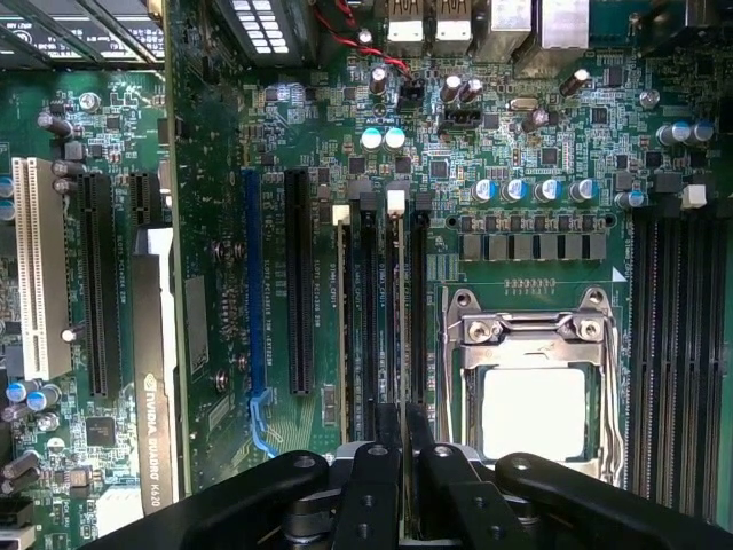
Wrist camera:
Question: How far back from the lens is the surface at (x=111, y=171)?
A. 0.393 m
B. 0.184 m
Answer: B.

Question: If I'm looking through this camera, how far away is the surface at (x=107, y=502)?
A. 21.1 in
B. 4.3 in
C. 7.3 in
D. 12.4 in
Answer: C.

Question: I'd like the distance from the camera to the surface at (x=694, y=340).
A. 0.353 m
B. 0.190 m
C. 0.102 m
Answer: B.

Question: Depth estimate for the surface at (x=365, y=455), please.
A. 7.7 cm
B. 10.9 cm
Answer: B.

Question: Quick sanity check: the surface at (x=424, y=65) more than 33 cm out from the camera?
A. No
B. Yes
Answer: A.

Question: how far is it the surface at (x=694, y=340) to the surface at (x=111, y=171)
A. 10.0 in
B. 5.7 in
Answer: A.

